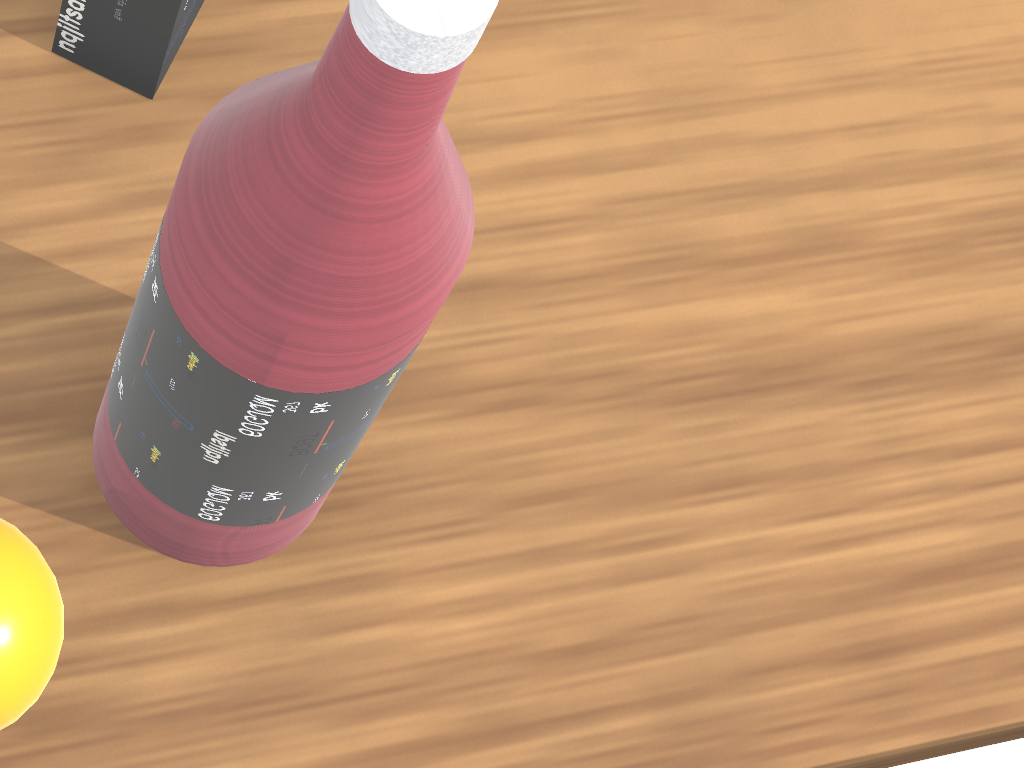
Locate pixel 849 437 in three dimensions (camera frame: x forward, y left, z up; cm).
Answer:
(90.2, -11.4, -1.8)

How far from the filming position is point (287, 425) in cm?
71.5

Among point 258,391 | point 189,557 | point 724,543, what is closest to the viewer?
point 258,391

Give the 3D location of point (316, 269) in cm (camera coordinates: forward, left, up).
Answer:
(64.4, 4.7, 2.8)

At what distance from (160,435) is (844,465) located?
25.6cm

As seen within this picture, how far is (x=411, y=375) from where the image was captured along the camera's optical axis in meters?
0.869

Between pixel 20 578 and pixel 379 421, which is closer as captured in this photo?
pixel 20 578

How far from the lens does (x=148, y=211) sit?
866 millimetres

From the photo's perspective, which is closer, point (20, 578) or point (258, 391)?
point (258, 391)

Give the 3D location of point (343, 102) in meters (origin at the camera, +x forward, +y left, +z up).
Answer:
(0.603, 0.038, 0.064)

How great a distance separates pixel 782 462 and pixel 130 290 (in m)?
0.223

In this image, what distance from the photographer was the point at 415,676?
832 mm

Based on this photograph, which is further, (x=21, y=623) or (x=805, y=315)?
(x=805, y=315)

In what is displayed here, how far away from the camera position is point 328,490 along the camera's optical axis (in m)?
0.806

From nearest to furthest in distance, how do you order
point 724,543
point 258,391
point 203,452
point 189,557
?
point 258,391 → point 203,452 → point 189,557 → point 724,543

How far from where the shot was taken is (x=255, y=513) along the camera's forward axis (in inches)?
30.79

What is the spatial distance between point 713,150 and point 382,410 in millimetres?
159

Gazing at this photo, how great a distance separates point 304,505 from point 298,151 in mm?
190

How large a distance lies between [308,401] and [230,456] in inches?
1.97

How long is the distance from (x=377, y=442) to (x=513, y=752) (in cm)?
10.8

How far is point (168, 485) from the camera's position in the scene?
2.546 ft

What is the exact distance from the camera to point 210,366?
695mm

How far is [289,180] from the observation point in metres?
0.632
